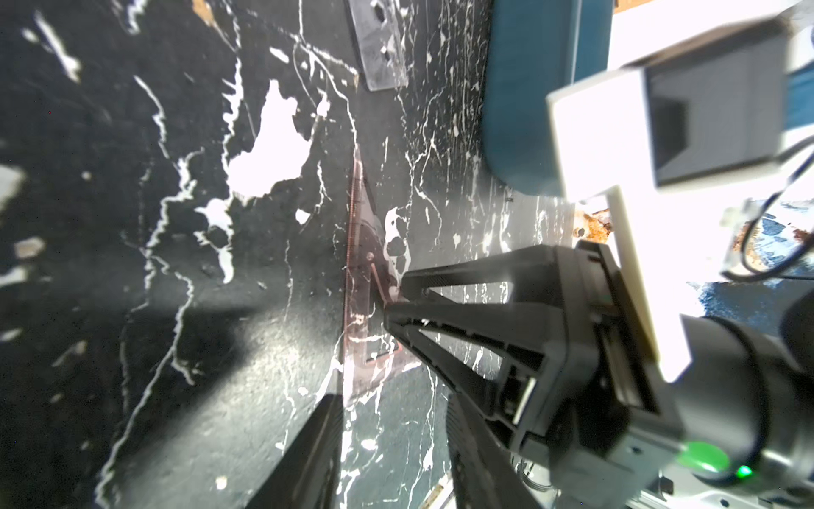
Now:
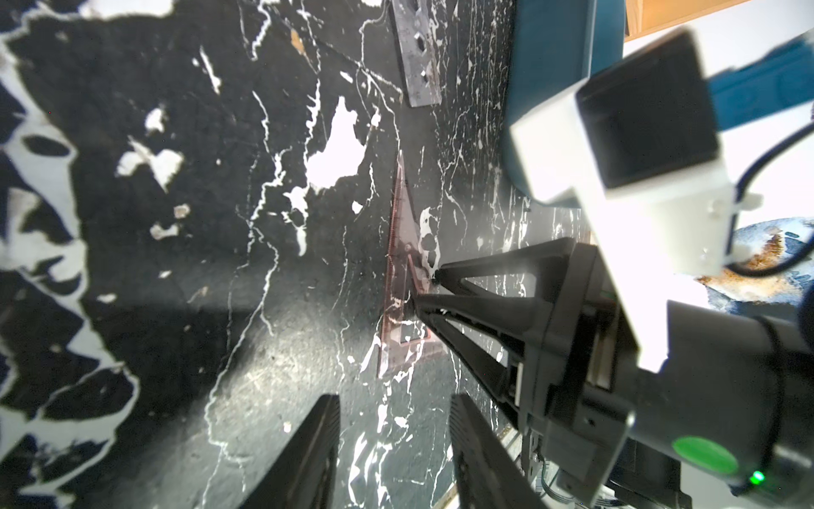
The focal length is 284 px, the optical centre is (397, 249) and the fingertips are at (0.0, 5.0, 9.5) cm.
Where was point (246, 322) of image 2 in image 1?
[151, 374]
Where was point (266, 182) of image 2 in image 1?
[166, 196]
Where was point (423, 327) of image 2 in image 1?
[392, 341]
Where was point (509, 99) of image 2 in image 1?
[489, 79]
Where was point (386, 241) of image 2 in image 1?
[343, 251]
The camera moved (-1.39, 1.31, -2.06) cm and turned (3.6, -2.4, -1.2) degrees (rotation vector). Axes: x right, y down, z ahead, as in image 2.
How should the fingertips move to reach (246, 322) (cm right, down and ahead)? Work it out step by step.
In image 1: (151, 374)
Lens distortion: small
Without the rotation = (151, 374) rotated by (-3.6, 2.4, 1.2) degrees = (162, 386)
Parallax in x = 162 - 246 = -84 px
Pixels from centre = 162 - 397 = -235 px
Depth = (focal length * move right - pixels from centre * move ahead) / parallax = (284 * (-1.39) - (-235) * (-2.06)) / (-84) = (-394.76 - 484.1) / (-84) = -878.86 / (-84) = 10.5 cm
Right of the camera: about -5.6 cm
Down from the camera: about 2.5 cm
From the fingertips = (right, down, depth) - fingertips = (-5.6, 2.5, 10.5) - (0.0, 5.0, 9.5) = (-5.6, -2.5, 1.0) cm
Between the fingers? no
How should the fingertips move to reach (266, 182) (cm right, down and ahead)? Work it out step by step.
In image 1: (166, 196)
Lens distortion: small
Without the rotation = (166, 196) rotated by (-3.6, 2.4, 1.2) degrees = (188, 211)
Parallax in x = 188 - 266 = -78 px
Pixels from centre = 188 - 397 = -209 px
Depth = (focal length * move right - pixels from centre * move ahead) / parallax = (284 * (-1.39) - (-209) * (-2.06)) / (-78) = (-394.76 - 430.54) / (-78) = -825.3 / (-78) = 10.6 cm
Right of the camera: about -4.9 cm
Down from the camera: about -2.3 cm
From the fingertips = (right, down, depth) - fingertips = (-4.9, -2.3, 10.6) - (0.0, 5.0, 9.5) = (-4.9, -7.3, 1.1) cm
Between the fingers? no
